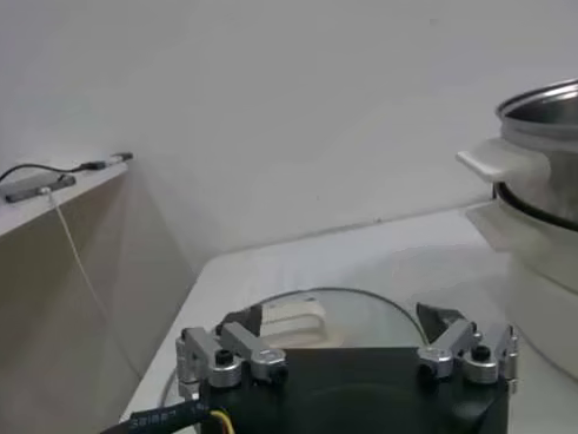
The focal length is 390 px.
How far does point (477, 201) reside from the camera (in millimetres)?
698

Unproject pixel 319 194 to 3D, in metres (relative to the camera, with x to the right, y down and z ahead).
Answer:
(0.058, -0.042, 0.718)

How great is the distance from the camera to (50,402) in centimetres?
93.4

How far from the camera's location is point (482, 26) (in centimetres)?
59.9

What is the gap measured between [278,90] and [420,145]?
26.7 cm

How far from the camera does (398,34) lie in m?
0.61

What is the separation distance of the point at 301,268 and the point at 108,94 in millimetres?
444

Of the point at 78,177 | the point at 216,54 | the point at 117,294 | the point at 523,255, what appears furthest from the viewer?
the point at 117,294

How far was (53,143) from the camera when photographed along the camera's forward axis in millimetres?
727

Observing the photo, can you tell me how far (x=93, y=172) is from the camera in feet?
2.08

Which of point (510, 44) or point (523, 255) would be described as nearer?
point (523, 255)

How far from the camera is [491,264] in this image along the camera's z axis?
0.50 meters

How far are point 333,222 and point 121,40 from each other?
473 mm

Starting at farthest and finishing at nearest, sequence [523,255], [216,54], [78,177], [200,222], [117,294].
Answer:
[117,294] > [200,222] > [216,54] > [78,177] > [523,255]

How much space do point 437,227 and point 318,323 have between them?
34.6 centimetres

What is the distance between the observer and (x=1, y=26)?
0.67 meters

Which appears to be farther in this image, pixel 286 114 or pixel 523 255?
pixel 286 114

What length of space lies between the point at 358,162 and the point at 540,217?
0.43 metres

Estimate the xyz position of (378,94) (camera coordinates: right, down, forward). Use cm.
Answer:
(15.3, -20.7, 64.9)

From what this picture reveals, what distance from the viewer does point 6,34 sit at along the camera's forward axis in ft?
2.20

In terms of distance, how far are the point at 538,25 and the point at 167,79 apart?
617 millimetres

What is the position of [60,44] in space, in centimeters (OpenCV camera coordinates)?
(-37.5, -28.4, 66.6)

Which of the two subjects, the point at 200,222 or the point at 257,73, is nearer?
the point at 257,73
